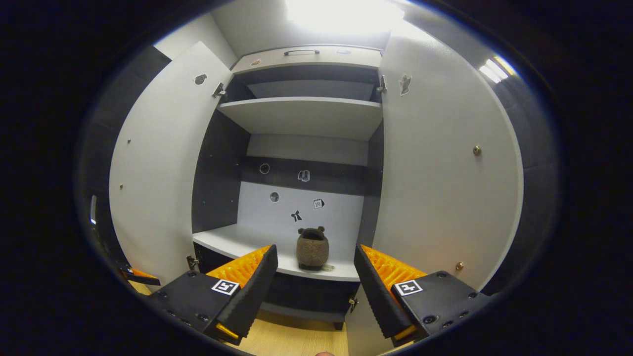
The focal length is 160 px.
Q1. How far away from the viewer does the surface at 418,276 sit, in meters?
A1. ~0.073 m.

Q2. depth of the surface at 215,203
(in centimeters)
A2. ~47.0 cm.

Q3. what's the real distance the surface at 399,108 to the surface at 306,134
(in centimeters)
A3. ~44.6 cm.

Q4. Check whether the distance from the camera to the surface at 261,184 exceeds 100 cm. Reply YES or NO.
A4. NO.

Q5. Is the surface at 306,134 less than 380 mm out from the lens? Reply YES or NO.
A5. NO.

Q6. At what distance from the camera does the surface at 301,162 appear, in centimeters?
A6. ~63.0 cm.

